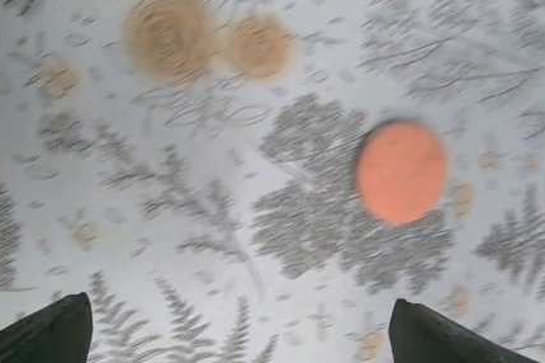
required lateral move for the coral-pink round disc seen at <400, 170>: Right
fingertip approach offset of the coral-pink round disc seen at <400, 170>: 5.1 inches
